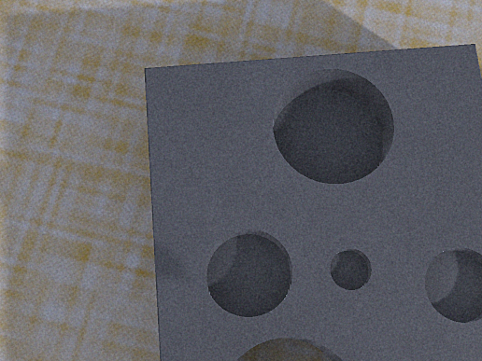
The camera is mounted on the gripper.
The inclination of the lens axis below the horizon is 76°.
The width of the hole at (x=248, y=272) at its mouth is 3 cm.
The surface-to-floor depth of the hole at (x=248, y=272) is 1 cm.
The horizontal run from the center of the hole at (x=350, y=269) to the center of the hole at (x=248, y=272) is 3 cm.
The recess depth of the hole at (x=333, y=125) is 2 cm.
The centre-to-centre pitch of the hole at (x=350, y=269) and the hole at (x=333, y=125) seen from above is 5 cm.
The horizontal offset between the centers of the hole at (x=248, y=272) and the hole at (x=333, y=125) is 6 cm.
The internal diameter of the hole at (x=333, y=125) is 4 cm.
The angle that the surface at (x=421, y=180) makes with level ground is 0°.
